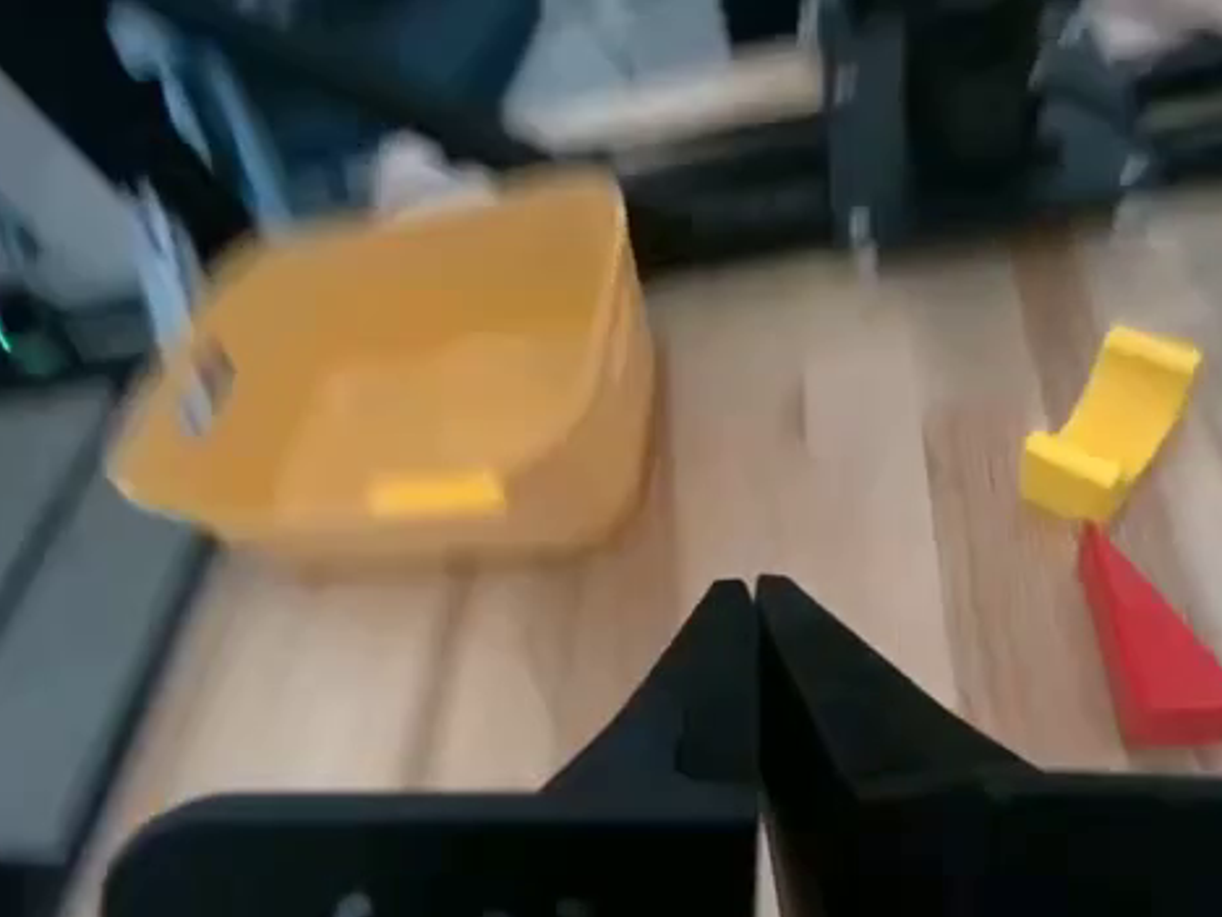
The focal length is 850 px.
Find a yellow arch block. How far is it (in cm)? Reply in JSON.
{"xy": [1082, 463], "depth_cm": 26.1}
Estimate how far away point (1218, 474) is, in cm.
27.3
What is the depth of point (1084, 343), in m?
0.32
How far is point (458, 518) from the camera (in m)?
0.30
